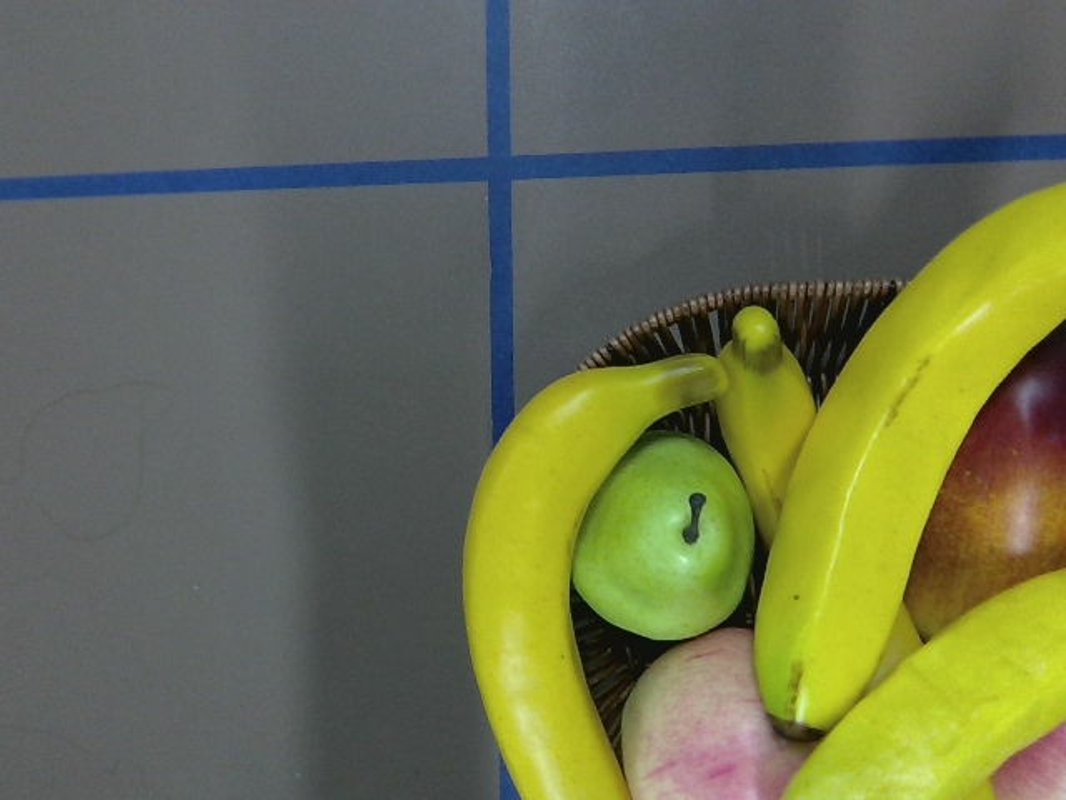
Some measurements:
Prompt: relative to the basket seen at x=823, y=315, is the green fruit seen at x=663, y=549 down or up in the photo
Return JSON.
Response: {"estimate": "down"}

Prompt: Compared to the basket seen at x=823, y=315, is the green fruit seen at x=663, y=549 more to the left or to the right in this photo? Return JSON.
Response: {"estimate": "left"}

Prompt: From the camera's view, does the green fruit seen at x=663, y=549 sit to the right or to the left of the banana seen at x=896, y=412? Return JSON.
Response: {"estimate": "left"}

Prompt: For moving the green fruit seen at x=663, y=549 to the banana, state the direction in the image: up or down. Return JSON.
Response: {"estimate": "up"}

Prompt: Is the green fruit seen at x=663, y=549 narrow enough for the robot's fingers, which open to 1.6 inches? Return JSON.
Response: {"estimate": false}

